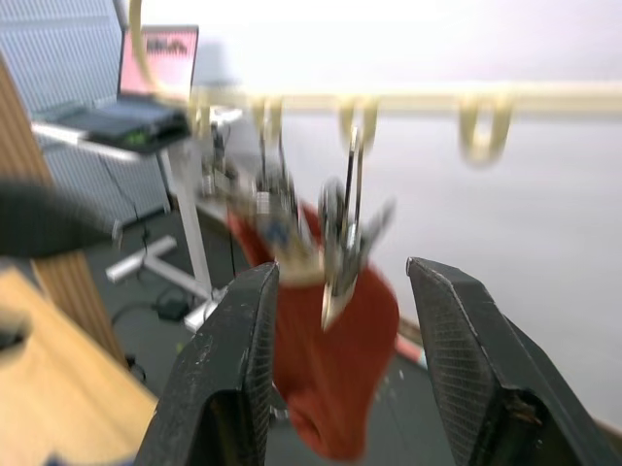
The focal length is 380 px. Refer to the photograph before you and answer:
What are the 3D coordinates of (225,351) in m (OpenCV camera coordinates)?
(-0.015, 0.020, 0.064)

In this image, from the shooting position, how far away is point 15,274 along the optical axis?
1.517 feet

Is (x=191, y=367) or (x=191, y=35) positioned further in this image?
(x=191, y=35)

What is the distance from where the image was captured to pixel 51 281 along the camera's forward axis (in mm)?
409

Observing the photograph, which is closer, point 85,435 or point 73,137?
point 85,435

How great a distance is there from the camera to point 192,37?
3.764 ft

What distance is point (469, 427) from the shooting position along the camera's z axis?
6.7 cm

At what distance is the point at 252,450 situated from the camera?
0.065 m

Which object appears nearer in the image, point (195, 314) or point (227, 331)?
point (227, 331)

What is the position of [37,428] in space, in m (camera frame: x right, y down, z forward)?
(-0.218, 0.157, 0.300)

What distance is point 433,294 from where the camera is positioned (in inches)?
3.39

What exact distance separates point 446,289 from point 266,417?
0.044 metres

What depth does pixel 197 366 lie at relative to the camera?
0.063 meters

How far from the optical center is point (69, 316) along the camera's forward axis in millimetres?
431

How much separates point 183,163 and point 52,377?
831 mm

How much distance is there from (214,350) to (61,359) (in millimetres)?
375

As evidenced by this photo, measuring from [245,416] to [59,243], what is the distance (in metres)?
0.097

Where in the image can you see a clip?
(341, 258)
